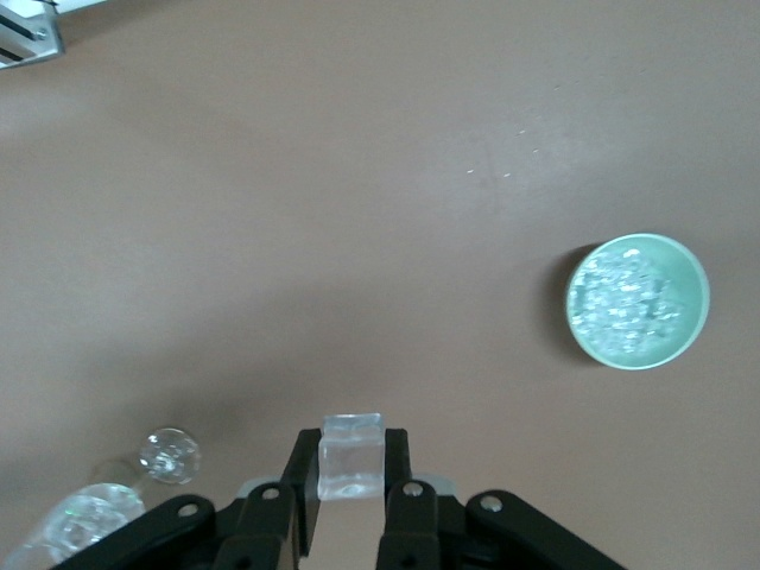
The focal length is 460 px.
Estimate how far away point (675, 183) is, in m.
0.48
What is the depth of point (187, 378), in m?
0.53
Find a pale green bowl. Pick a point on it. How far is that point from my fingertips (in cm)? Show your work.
Where the fingertips would meet: pixel (352, 454), depth ≈ 16.4 cm
Pale green bowl: pixel (673, 260), depth ≈ 45.7 cm
Forward = object depth - fingertip depth = 45.7 - 16.4 = 29.3 cm
Right of the fingertips ≈ 30.3 cm
Down from the fingertips ≈ -8.6 cm
Distance = sqrt(forward^2 + right^2 + down^2) = sqrt(29.3^2 + 30.3^2 + (-8.6)^2) = 43.0 cm
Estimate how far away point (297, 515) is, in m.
0.12
